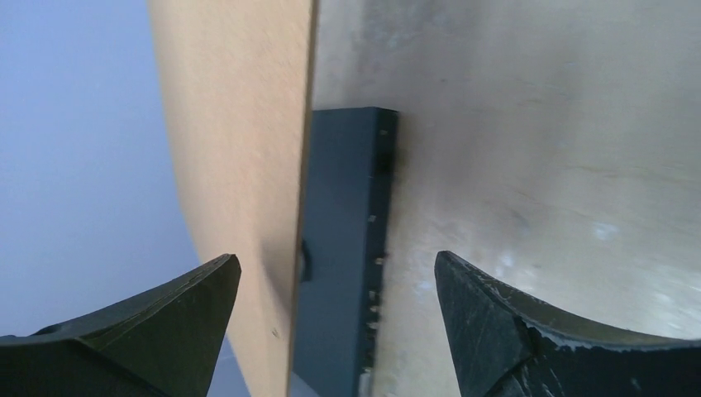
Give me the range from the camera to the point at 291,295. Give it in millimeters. 134 millimeters
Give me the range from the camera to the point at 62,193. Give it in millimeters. 499 millimeters
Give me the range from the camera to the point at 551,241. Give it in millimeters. 336 millimeters
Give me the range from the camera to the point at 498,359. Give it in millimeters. 86 millimeters
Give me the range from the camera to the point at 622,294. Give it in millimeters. 294 millimeters
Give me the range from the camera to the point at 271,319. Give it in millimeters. 161 millimeters
